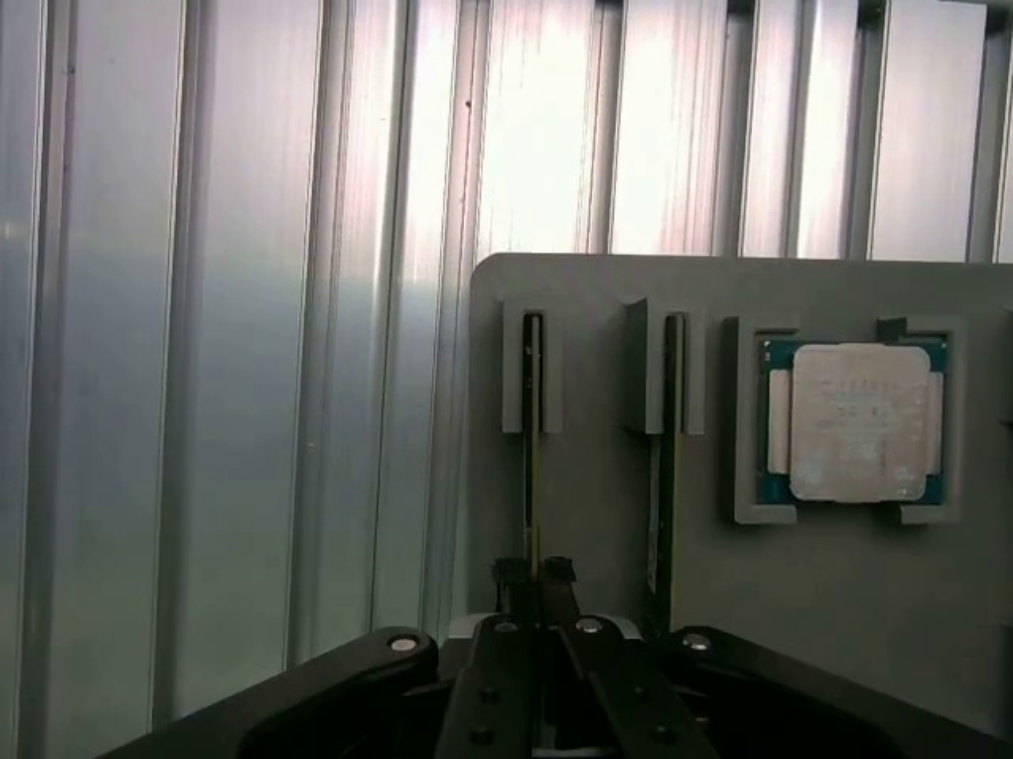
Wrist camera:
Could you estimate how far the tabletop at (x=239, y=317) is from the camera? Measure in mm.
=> 182 mm
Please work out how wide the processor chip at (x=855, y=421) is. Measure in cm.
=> 4.1 cm
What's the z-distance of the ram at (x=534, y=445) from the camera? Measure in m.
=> 0.157 m
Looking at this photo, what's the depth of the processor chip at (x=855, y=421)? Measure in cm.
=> 16.8 cm
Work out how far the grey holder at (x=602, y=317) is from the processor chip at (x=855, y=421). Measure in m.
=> 0.074 m
